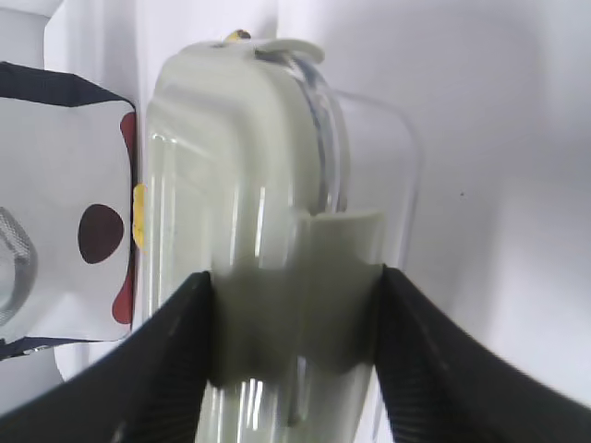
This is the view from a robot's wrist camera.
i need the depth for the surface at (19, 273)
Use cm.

34.5 centimeters

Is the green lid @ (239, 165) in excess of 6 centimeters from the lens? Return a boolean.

true

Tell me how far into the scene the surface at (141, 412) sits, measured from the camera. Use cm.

6.3 centimeters

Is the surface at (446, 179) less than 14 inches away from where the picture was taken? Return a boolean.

true

